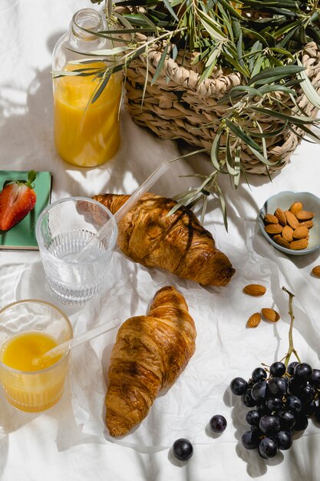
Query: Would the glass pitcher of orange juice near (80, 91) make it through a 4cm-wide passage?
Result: no
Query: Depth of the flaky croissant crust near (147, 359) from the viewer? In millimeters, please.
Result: 1112mm
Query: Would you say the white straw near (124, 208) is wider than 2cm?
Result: no
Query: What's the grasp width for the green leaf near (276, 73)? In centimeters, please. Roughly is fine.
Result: 1cm
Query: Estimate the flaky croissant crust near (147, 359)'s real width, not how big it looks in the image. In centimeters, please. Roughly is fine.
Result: 7cm
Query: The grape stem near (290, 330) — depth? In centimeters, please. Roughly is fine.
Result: 115cm
